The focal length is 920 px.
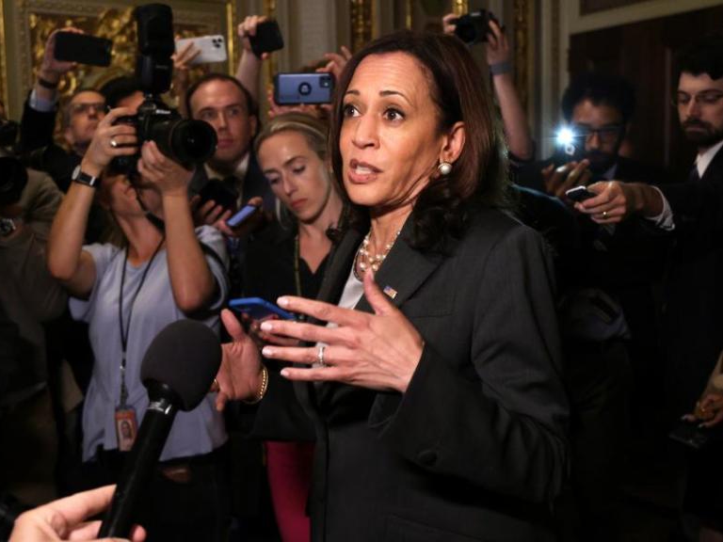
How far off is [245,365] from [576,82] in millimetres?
2430

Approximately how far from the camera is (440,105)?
1.45m

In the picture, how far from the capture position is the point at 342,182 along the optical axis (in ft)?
5.44

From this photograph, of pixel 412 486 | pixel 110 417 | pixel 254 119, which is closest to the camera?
pixel 412 486

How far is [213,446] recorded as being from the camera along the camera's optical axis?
2.38 m

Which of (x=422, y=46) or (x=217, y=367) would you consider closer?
(x=217, y=367)

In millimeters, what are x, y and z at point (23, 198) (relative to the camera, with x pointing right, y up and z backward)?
(-1079, 233, -2908)

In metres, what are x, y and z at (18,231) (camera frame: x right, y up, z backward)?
(-0.99, 0.11, -2.62)

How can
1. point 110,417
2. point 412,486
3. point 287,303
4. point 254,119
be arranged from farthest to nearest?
point 254,119
point 110,417
point 412,486
point 287,303

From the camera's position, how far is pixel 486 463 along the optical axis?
1.17 meters

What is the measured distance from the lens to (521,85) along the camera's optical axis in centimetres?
567

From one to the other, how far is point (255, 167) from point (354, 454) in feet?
6.18

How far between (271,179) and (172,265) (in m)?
0.43

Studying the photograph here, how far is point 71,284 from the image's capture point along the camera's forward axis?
2.50 meters

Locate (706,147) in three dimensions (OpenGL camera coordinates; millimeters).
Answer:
(1073, 385, -2858)

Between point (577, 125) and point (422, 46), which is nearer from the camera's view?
point (422, 46)

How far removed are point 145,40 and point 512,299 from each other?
60.9 inches

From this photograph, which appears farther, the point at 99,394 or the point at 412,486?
the point at 99,394

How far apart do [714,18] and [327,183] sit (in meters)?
2.93

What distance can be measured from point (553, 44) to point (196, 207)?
3418 mm

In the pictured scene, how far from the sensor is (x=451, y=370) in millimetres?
1178

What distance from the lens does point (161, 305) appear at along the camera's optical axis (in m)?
2.41

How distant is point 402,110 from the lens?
4.67ft
